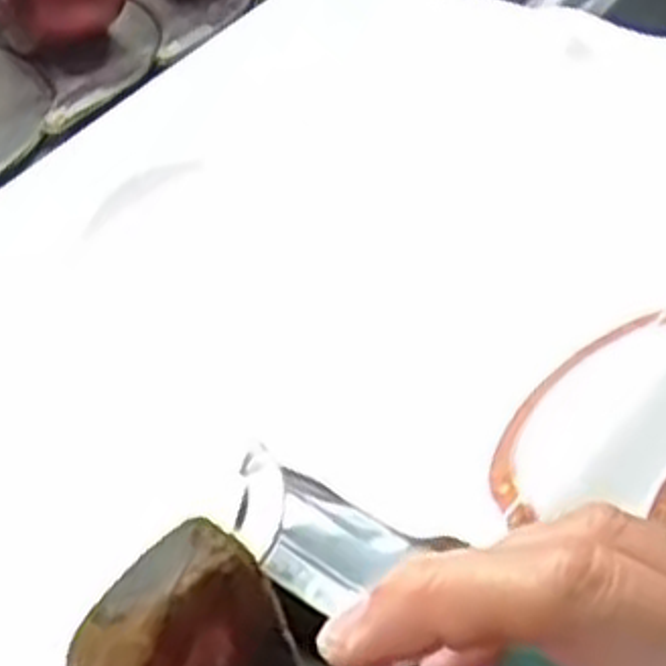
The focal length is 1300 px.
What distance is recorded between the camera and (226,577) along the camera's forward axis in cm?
28.0

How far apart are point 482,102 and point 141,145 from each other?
6.87 inches

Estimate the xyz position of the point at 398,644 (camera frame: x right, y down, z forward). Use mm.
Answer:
(12, 57, 246)

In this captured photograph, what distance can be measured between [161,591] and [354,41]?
466 millimetres

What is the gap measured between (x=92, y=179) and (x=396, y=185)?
0.527 feet

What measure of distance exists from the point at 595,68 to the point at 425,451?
21.2 cm

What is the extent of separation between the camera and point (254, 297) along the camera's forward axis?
632 millimetres

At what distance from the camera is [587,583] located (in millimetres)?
237

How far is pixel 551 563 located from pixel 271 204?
0.415 meters

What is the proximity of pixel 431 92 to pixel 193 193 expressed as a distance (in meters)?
0.141

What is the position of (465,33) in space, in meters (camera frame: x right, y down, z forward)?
(0.071, -0.158, 0.675)

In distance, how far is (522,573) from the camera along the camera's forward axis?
0.239 m

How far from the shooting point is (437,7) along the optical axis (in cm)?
69.8

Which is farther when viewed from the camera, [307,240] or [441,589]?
[307,240]

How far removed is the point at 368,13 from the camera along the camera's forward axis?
0.701 m

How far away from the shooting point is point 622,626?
0.235 m

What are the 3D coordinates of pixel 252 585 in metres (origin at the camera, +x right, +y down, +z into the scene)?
(-0.017, 0.054, 0.285)

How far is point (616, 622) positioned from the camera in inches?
9.25

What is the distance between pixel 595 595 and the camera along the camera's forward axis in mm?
236
